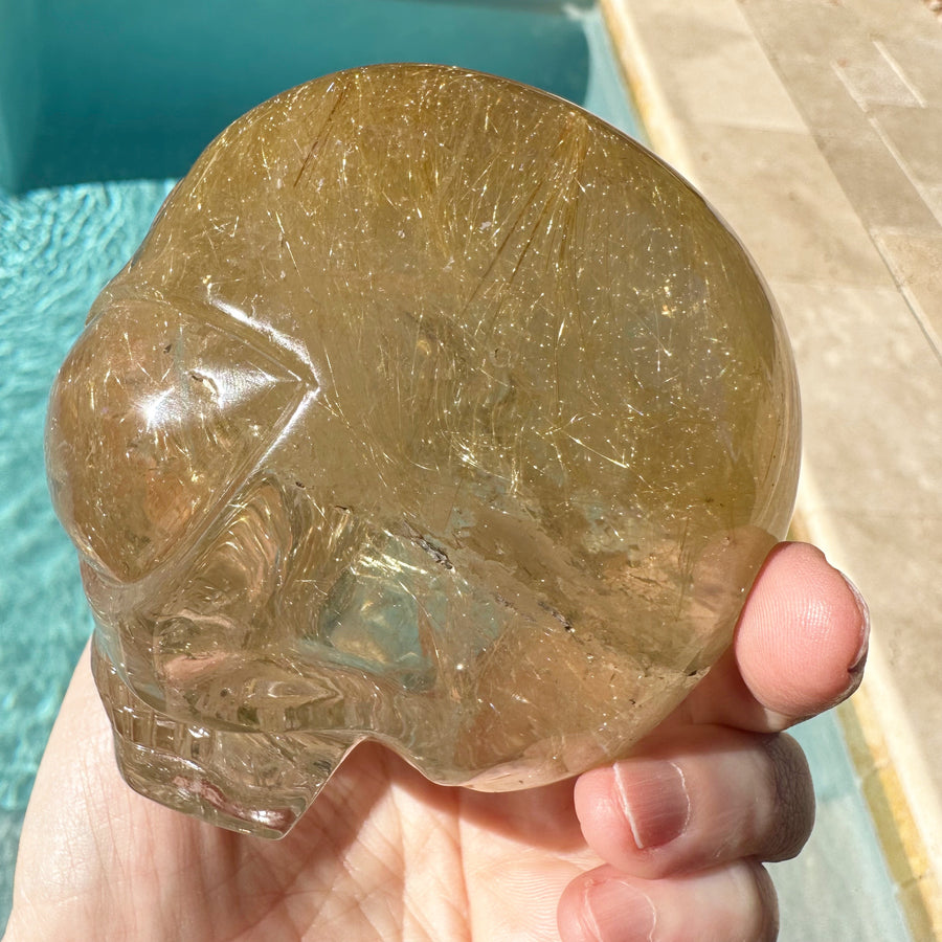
- Distance between the golden crystal skull at (419, 447) and pixel (516, 529) please
Answer in centimetres. Just the number.
= 1.4
- Determine whether pixel (543, 301) is positioned at a distance of less than 9cm from the camera. (yes/no)
= no
- Along the viewing direction, how far away is pixel (344, 479), in centimetres? Just the number.
= 16.0
- depth of the golden crystal skull at (419, 447)
Answer in centimetres. Just the number.
= 15.9
